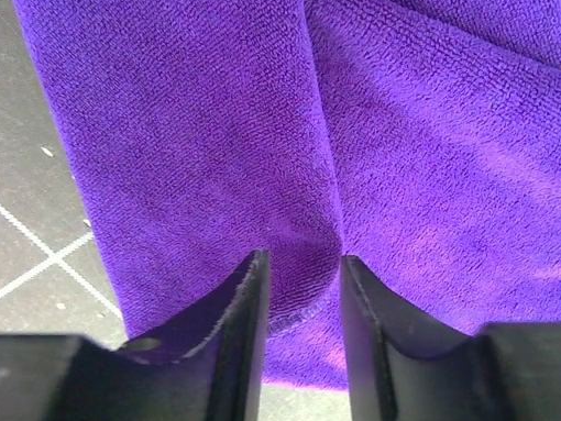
Q: Side offset from my fingertips to the purple cloth at (396, 103), in inches?
A: To line the gripper up with the purple cloth at (396, 103), it needs to move 1.3 in to the right.
Q: Would moving the gripper 2.3 in in its pointing direction leave it still before the purple cloth at (396, 103)?
A: nope
